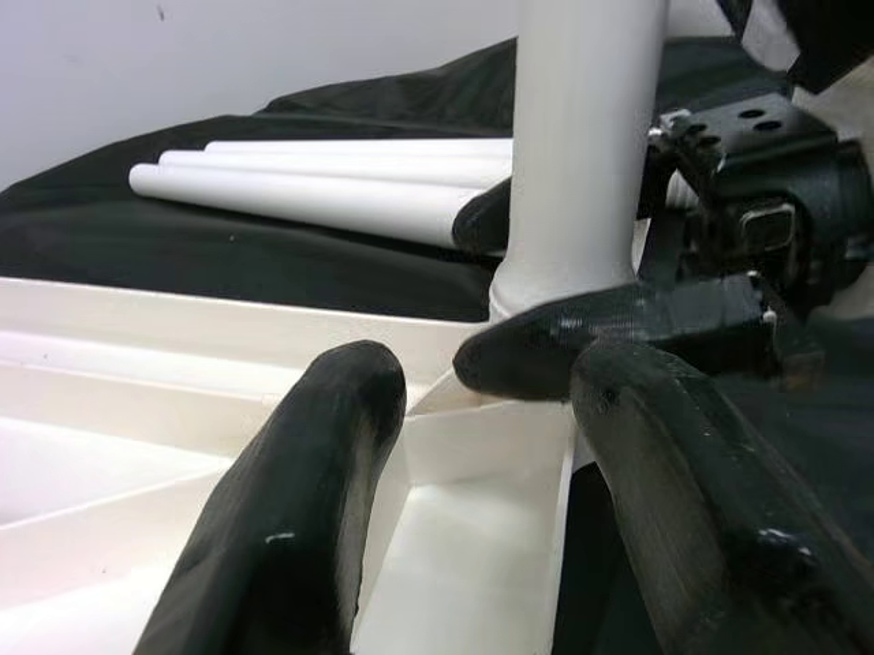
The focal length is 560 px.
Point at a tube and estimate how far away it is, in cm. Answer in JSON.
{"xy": [587, 67], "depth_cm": 11.4}
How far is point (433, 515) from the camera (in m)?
0.181
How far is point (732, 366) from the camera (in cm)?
11.2
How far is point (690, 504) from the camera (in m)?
0.060
